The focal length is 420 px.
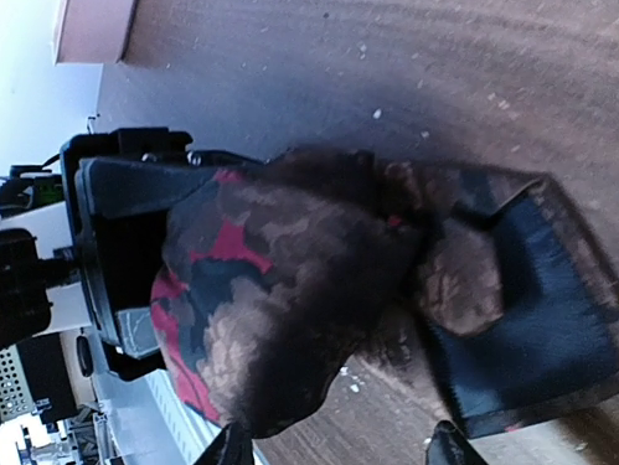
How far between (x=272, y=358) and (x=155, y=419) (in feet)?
1.257

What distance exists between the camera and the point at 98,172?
0.424ft

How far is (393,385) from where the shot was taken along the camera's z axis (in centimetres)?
14.1

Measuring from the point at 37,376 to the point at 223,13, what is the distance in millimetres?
850

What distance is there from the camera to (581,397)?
88 millimetres

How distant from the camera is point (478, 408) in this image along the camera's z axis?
0.110 m

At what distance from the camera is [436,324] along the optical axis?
0.381 feet

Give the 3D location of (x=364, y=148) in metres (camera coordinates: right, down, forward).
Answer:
(0.019, -0.030, 0.148)

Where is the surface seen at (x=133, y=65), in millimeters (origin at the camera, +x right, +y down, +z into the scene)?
(-192, -178, 404)

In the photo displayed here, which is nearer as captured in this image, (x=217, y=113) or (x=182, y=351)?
(x=182, y=351)

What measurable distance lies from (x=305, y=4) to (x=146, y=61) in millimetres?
253

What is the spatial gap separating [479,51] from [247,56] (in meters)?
0.137

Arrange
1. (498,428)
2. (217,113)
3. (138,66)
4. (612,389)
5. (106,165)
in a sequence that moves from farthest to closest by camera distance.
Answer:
(138,66)
(217,113)
(106,165)
(498,428)
(612,389)

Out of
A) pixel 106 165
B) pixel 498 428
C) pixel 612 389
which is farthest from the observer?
pixel 106 165

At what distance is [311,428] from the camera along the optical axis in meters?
0.184

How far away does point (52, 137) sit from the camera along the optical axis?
0.623 meters

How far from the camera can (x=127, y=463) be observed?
613 millimetres

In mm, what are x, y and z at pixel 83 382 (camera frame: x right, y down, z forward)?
(-520, 346, 833)

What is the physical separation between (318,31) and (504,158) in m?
0.100

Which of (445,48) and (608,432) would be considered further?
(445,48)

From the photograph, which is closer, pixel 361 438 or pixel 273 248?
pixel 273 248

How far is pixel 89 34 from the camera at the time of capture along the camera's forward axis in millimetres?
395
